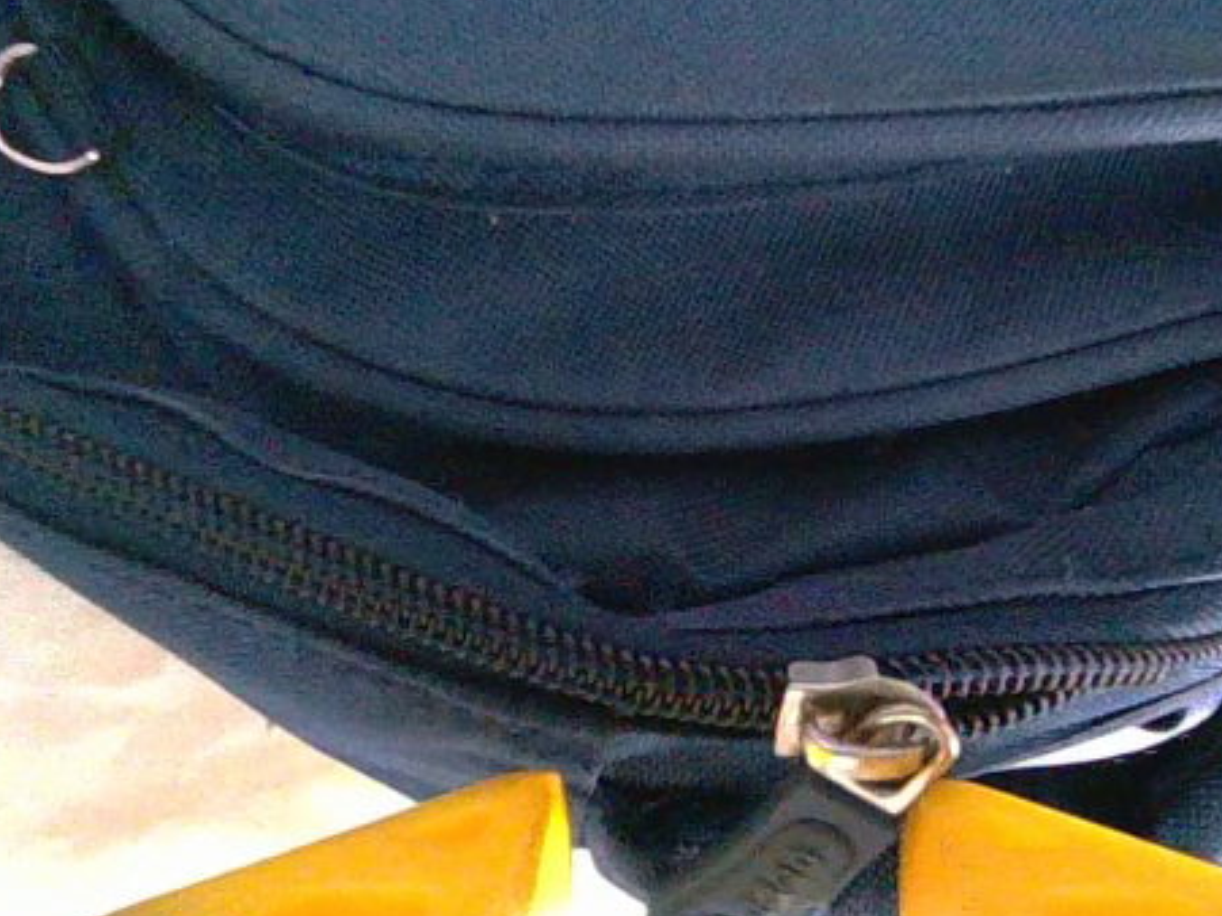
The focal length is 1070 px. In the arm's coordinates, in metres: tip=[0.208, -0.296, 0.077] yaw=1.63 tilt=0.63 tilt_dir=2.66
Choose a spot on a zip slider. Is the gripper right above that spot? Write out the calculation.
Zip slider: at (873, 738)
Where the gripper would land: (736, 831)
Gap right in the picture ≈ 0.009 m
Gap up in the picture ≈ 0.010 m
Picture right, in the arm's axes = (cos(yaw), sin(yaw)) = (cos(1.63), sin(1.63)) = (-0.059, 0.998)
Picture up, in the arm's axes = (-sin(yaw), cos(yaw)) = (-0.998, -0.059)
Move = gap right · picture right + gap up · picture up = 0.009 · (-0.059, 0.998) + 0.010 · (-0.998, -0.059) = (-0.011, 0.008) m
Goal = tip + move = (0.208, -0.296) + (-0.011, 0.008) = (0.197, -0.288) m
Distance to move = √((-0.011)² + 0.008²) = 0.014 m
Lined up (within 0.02 m)? 0.014 < 0.02, so yes
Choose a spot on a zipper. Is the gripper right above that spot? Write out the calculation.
Zipper: at (321, 575)
Where the gripper would land: (736, 831)
Gap right in the picture ≈ -0.035 m
Gap up in the picture ≈ 0.022 m
Picture right, in the arm's axes = (cos(yaw), sin(yaw)) = (cos(1.63), sin(1.63)) = (-0.059, 0.998)
Picture up, in the arm's axes = (-sin(yaw), cos(yaw)) = (-0.998, -0.059)
Move = gap right · picture right + gap up · picture up = -0.035 · (-0.059, 0.998) + 0.022 · (-0.998, -0.059) = (-0.020, -0.036) m
Goal = tip + move = (0.208, -0.296) + (-0.020, -0.036) = (0.188, -0.332) m
Distance to move = √((-0.020)² + (-0.036)²) = 0.041 m
Lined up (within 0.02 m)? 0.041 ≥ 0.02, so no
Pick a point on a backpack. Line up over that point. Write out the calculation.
Backpack: at (548, 264)
Where the gripper would land: (736, 831)
Gap right in the picture ≈ -0.014 m
Gap up in the picture ≈ 0.054 m
Picture right, in the arm's axes = (cos(yaw), sin(yaw)) = (cos(1.63), sin(1.63)) = (-0.059, 0.998)
Picture up, in the arm's axes = (-sin(yaw), cos(yaw)) = (-0.998, -0.059)
Move = gap right · picture right + gap up · picture up = -0.014 · (-0.059, 0.998) + 0.054 · (-0.998, -0.059) = (-0.053, -0.017) m
Goal = tip + move = (0.208, -0.296) + (-0.053, -0.017) = (0.155, -0.313) m
Distance to move = √((-0.053)² + (-0.017)²) = 0.056 m
Lined up before the move (within 0.02 m)? 0.056 ≥ 0.02, so no
